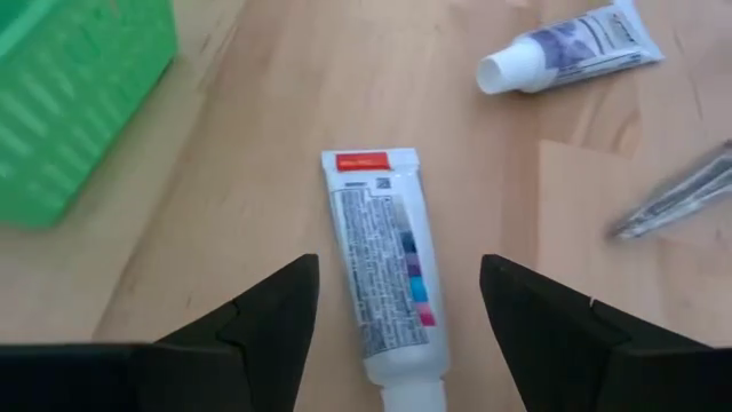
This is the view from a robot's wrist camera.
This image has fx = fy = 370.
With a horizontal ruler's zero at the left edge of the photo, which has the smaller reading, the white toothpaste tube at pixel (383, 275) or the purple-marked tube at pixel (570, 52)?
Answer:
the white toothpaste tube
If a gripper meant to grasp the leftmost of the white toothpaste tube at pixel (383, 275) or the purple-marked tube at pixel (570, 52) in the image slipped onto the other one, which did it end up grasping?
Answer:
the purple-marked tube
